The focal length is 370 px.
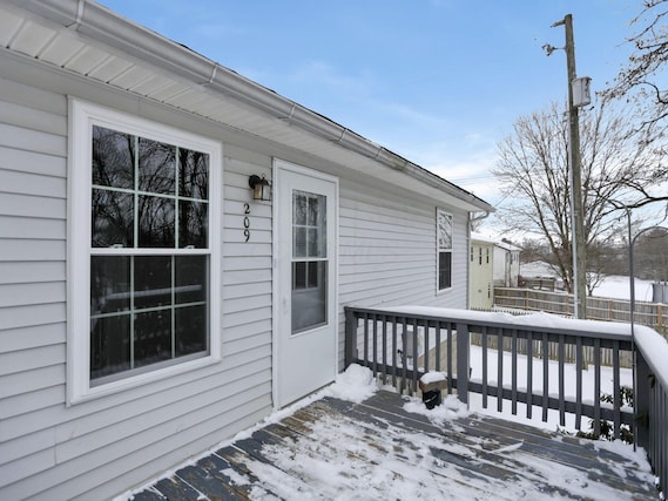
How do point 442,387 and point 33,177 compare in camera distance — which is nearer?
point 33,177

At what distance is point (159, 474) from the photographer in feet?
7.89

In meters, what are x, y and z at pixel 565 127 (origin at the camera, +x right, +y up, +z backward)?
(8.56, 4.57, -14.01)

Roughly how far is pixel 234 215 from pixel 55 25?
1.60 meters

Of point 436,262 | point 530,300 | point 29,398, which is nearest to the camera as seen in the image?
point 29,398

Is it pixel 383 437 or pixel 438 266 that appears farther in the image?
pixel 438 266

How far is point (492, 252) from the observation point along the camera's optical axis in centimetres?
1675

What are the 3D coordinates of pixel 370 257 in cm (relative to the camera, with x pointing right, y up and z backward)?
(48, -9, -492)

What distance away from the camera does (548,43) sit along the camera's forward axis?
788 centimetres

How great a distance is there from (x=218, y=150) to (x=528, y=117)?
15.5 metres

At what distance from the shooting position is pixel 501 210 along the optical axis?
1679 cm

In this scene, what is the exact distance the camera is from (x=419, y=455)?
8.72 ft

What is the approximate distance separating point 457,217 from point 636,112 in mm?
3632

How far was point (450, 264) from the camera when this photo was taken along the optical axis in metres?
8.03

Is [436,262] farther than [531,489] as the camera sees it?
Yes

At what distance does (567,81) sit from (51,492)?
981 cm

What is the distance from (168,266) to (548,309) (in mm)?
13692

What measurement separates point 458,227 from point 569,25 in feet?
14.7

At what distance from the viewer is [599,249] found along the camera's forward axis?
47.3 feet

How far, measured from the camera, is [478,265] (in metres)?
15.1

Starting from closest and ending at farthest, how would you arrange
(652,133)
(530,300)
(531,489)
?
(531,489) → (652,133) → (530,300)

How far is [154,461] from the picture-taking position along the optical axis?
2.39m

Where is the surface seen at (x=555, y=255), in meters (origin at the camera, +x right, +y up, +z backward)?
(9.02, -0.19, -15.37)
